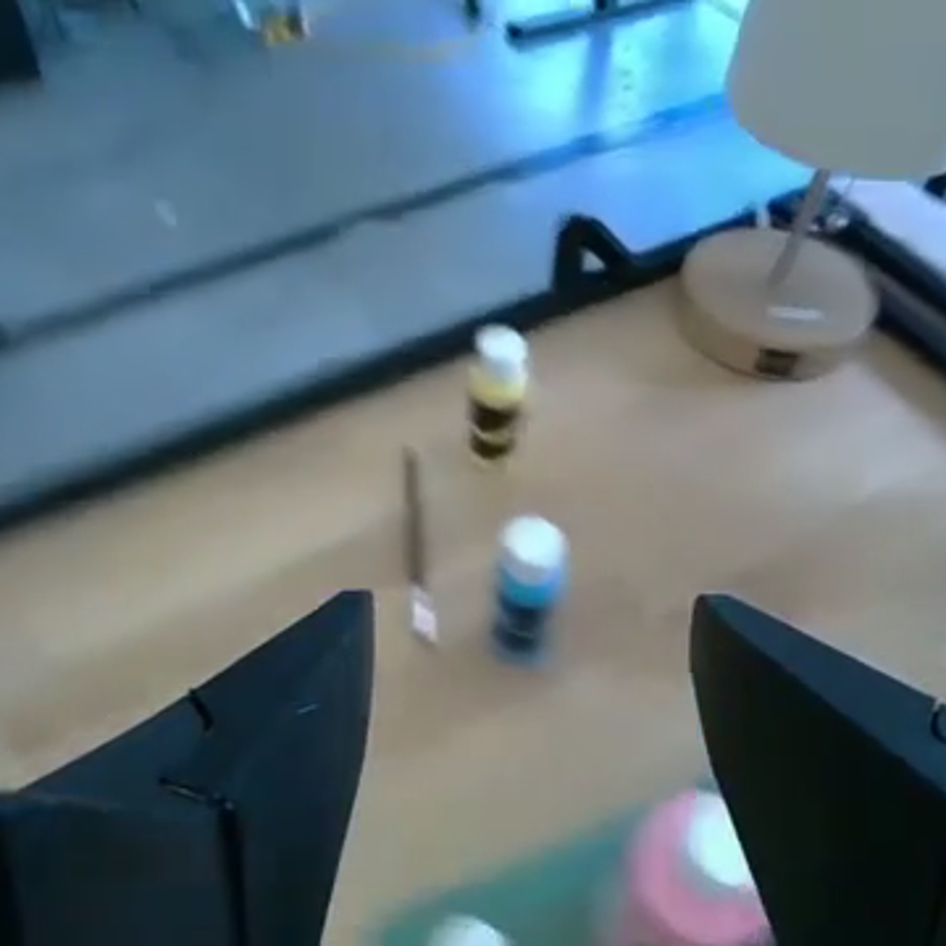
Question: In the wrist camera image, what side-to-side and up-down translation aligns the tool tip with the pink bottle at x=687, y=897?
[a] left: 6.5 centimeters / up: 16.4 centimeters
[b] right: 6.5 centimeters / down: 16.4 centimeters
[c] right: 6.5 centimeters / up: 16.4 centimeters
[d] left: 6.5 centimeters / down: 16.4 centimeters
Answer: [b] right: 6.5 centimeters / down: 16.4 centimeters

Question: Camera view: the blue paint bottle at x=534, y=542 left or right of the gripper?
[a] right
[b] left
Answer: [a] right

Question: how far ahead along the gripper direction is the pink bottle at x=687, y=897
[a] 22.6 centimeters
[b] 11.4 centimeters
Answer: [b] 11.4 centimeters

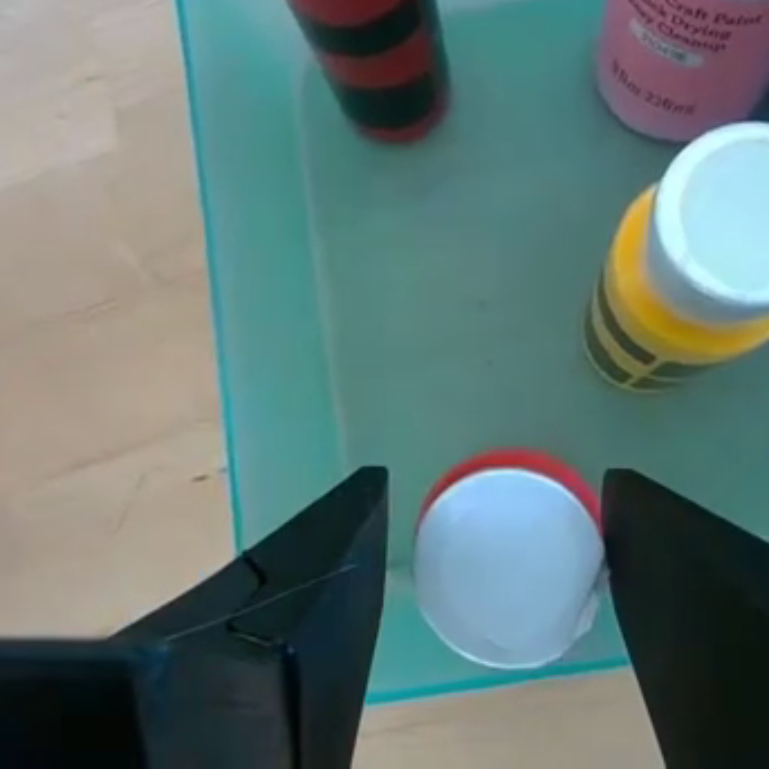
Question: In the wrist camera image, what side-to-side and up-down translation aligns the tool tip with the yellow bottle at x=729, y=241?
[a] right: 3.3 centimeters / up: 3.8 centimeters
[b] left: 3.3 centimeters / up: 3.8 centimeters
[c] right: 3.3 centimeters / down: 3.8 centimeters
[d] left: 3.3 centimeters / down: 3.8 centimeters
Answer: [a] right: 3.3 centimeters / up: 3.8 centimeters

Question: Camera view: the pink bottle at x=705, y=19 left or right of the gripper?
[a] right
[b] left
Answer: [a] right

Question: how far ahead along the gripper direction is the pink bottle at x=705, y=19
[a] 6.6 centimeters
[b] 4.4 centimeters
[c] 9.8 centimeters
Answer: [a] 6.6 centimeters

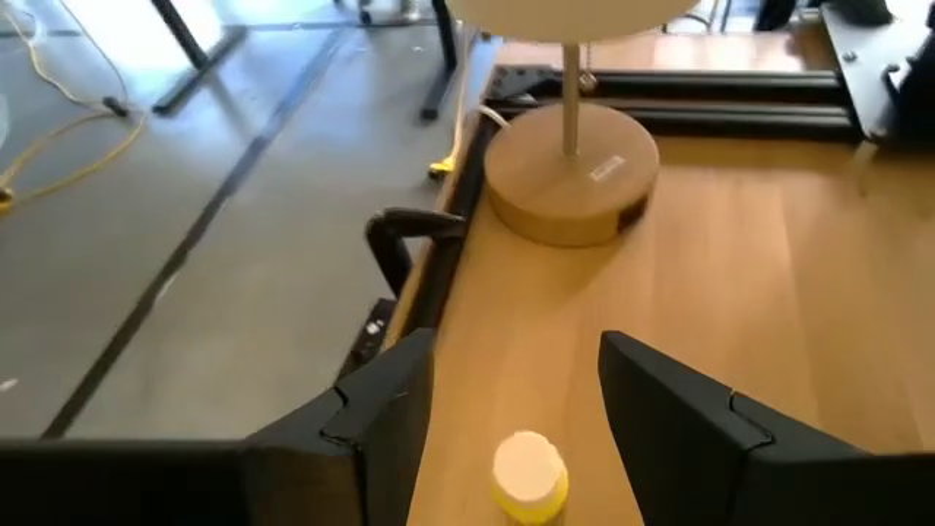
Question: In the wrist camera image, what side-to-side and up-down translation aligns the tool tip with the yellow paint bottle?
[a] right: 1.3 centimeters / up: 8.4 centimeters
[b] right: 1.3 centimeters / down: 8.4 centimeters
Answer: [b] right: 1.3 centimeters / down: 8.4 centimeters

Question: how far ahead along the gripper direction is the yellow paint bottle
[a] 5.0 centimeters
[b] 7.8 centimeters
[c] 12.0 centimeters
Answer: [a] 5.0 centimeters

